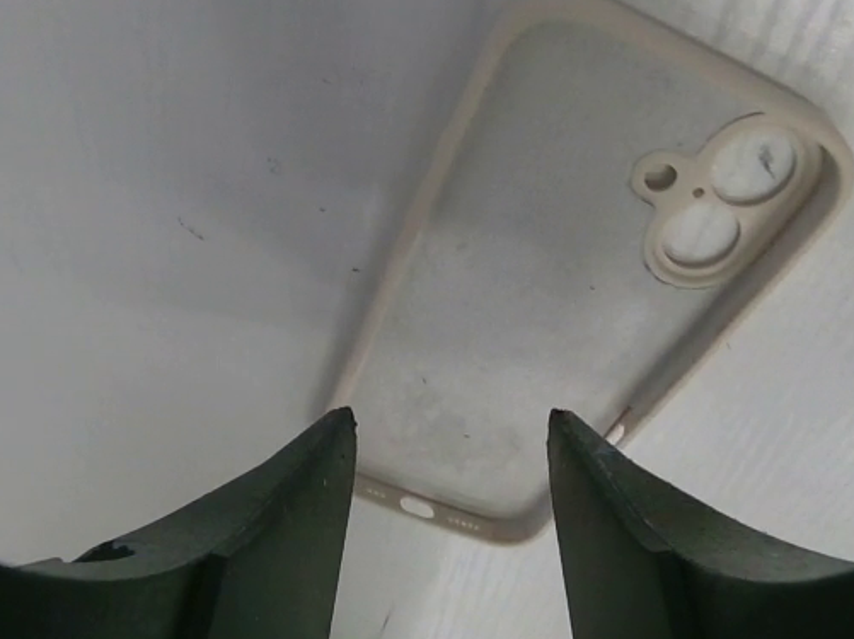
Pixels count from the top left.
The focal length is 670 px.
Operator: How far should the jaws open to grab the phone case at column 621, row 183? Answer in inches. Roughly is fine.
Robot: approximately 3 inches
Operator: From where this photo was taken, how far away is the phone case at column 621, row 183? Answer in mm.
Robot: approximately 138 millimeters
